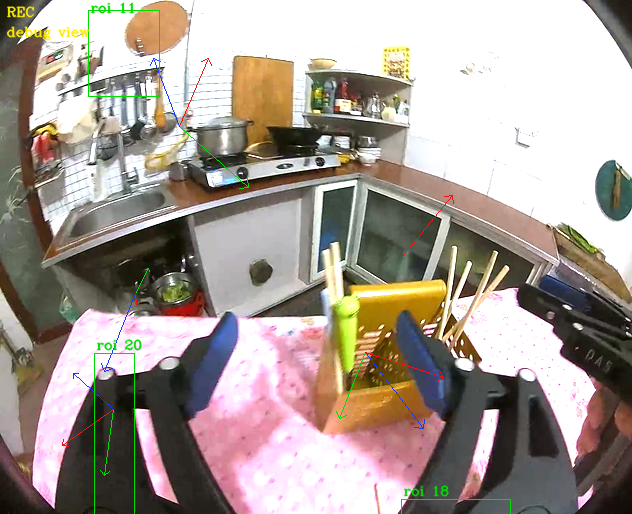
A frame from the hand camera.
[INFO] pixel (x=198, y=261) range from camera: 902 mm
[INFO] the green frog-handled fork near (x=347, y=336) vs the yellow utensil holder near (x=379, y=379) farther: The yellow utensil holder
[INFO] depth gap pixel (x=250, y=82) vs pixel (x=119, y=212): 425 mm
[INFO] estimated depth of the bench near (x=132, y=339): 299 mm
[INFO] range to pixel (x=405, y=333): 103 mm
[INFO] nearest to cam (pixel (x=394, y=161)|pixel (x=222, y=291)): Pixel (x=222, y=291)
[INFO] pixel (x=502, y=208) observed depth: 1054 mm
